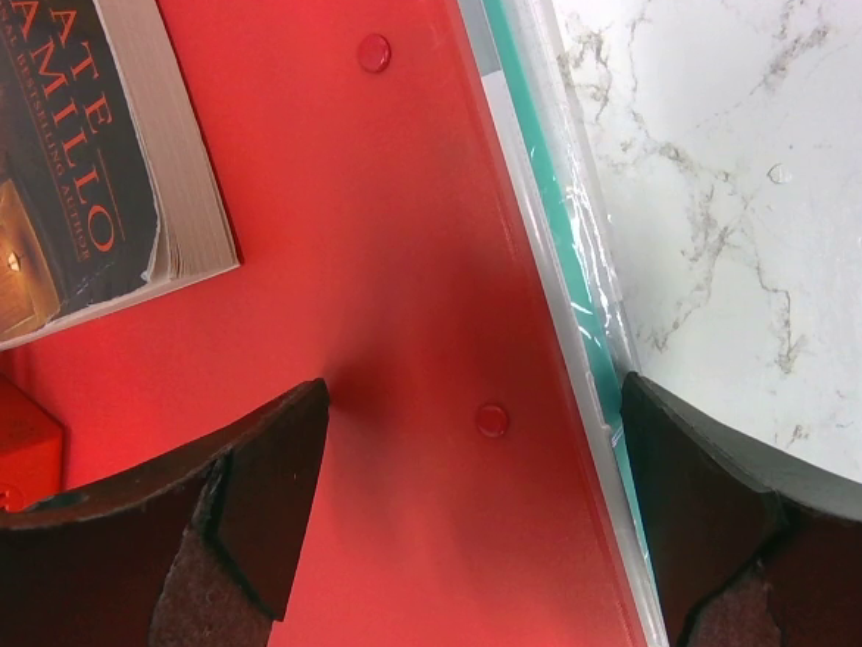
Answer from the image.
<question>If I flick the book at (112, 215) sideways toward whichever left-or-right border of the image is closest, does it go right or left?</question>
<answer>left</answer>
<question>To shift a digital zoom from framing the book to framing the red plastic folder, which horizontal direction must the view pan in the image, left or right?</question>
<answer>right</answer>
